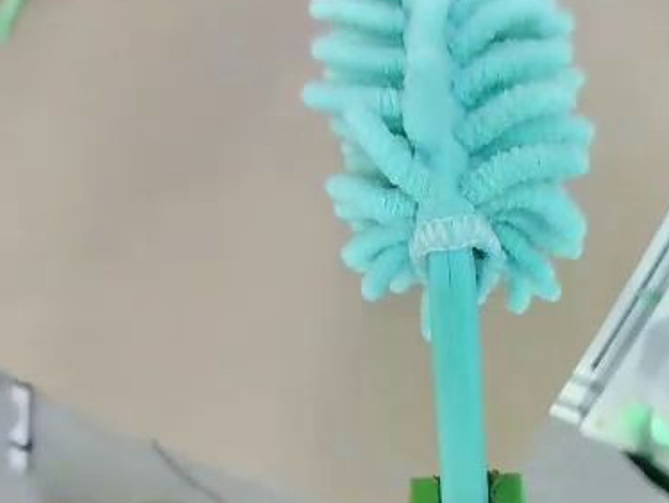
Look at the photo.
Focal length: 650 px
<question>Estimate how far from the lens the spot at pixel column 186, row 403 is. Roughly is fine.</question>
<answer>~48 cm</answer>
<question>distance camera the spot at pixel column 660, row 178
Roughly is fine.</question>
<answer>~37 cm</answer>
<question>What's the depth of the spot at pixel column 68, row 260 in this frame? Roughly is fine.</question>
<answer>~45 cm</answer>
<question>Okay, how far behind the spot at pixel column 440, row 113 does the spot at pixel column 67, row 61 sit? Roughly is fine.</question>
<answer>~27 cm</answer>
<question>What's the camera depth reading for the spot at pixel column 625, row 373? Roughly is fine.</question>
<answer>~56 cm</answer>
